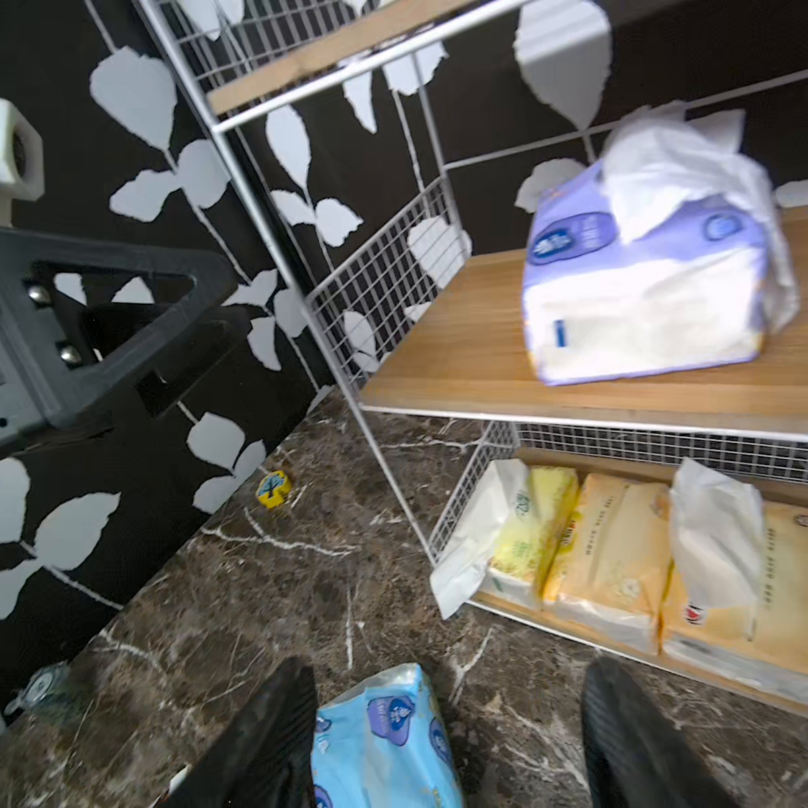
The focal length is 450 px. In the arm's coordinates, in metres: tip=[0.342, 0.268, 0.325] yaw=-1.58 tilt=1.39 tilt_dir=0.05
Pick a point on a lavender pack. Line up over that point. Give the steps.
Lavender pack: pixel (649, 279)
Going straight down, the gripper lands: below the picture
Offset right in the picture: about 0.088 m
Offset up in the picture: about 0.137 m
Picture right, in the arm's axes = (cos(yaw), sin(yaw)) = (cos(-1.58), sin(-1.58)) = (-0.009, -1.000)
Picture up, in the arm's axes = (-sin(yaw), cos(yaw)) = (1.000, -0.009)
Move = offset right * picture right + offset up * picture up = 0.088 * (-0.009, -1.000) + 0.137 * (1.000, -0.009) = (0.136, -0.089) m
Target = tip + move = (0.342, 0.268) + (0.136, -0.089) = (0.478, 0.179) m
Distance to move = sqrt(0.136^2 + (-0.089)^2) = 0.163 m
Lined up before moving (within 0.02 m)? 0.163 >= 0.02, so no
